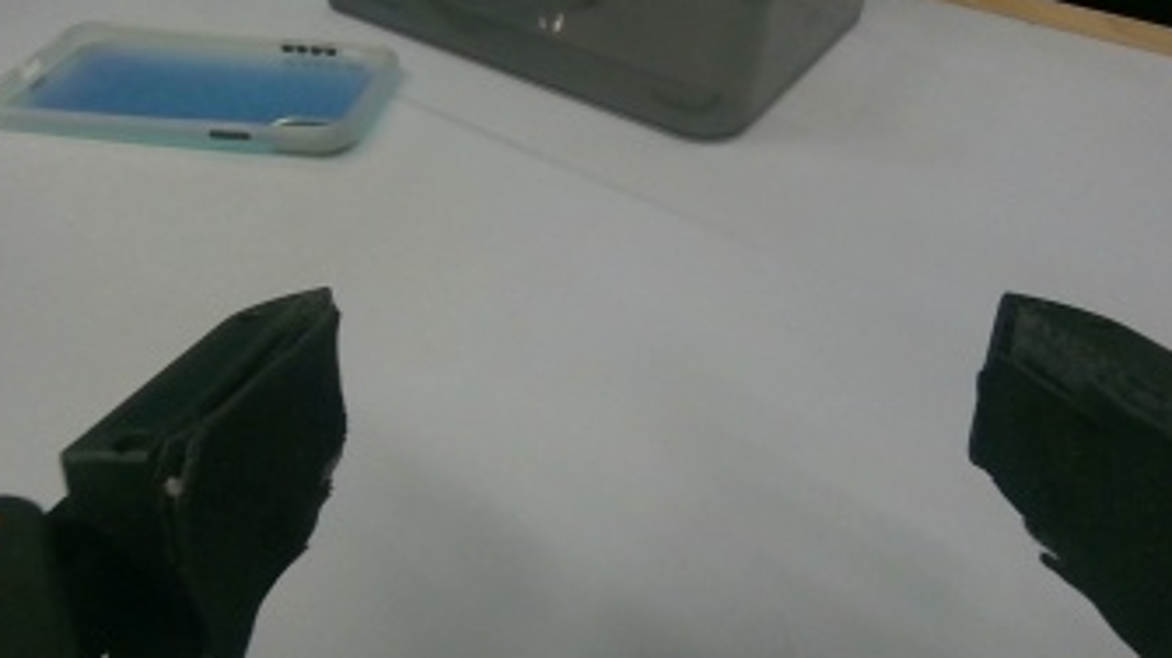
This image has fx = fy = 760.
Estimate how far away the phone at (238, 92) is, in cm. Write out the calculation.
Actual size: about 15.7 cm
Opposite edges: (10, 73), (379, 104)
Apparent size = sqrt((379 - 10)^2 + (104 - 73)^2) = 370 px
Distance from the camera = focal length * actual size / apparent size = 760 * 15.7 / 370 = 32.2 cm
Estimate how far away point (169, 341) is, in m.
0.211
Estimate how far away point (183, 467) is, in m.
0.061
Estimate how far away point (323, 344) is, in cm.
8.3
